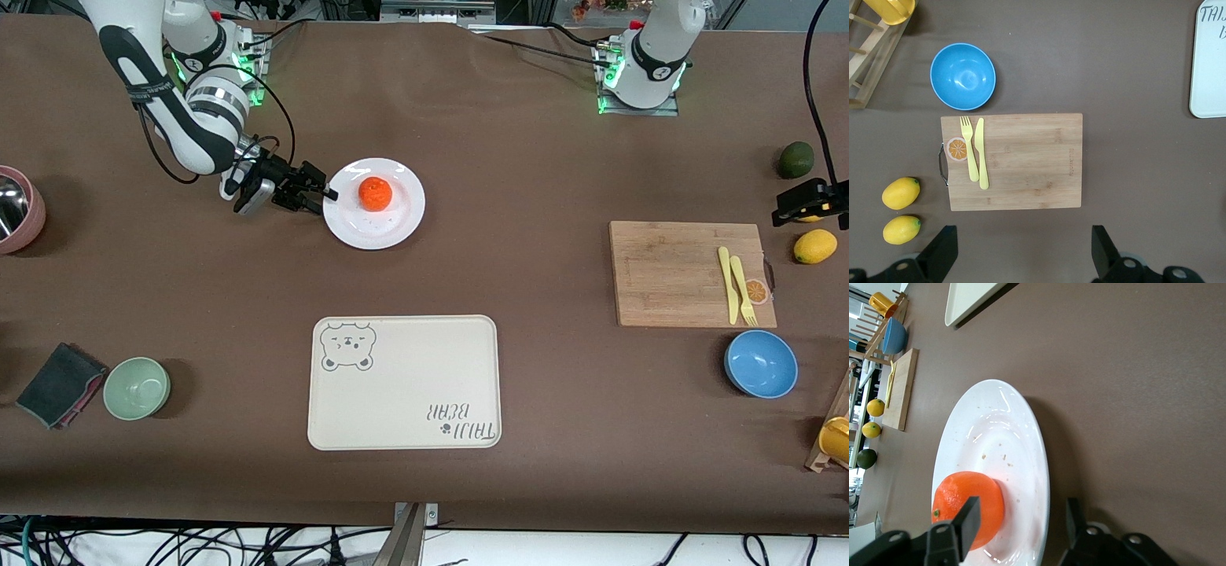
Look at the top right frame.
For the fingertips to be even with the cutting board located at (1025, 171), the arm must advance 394 mm.
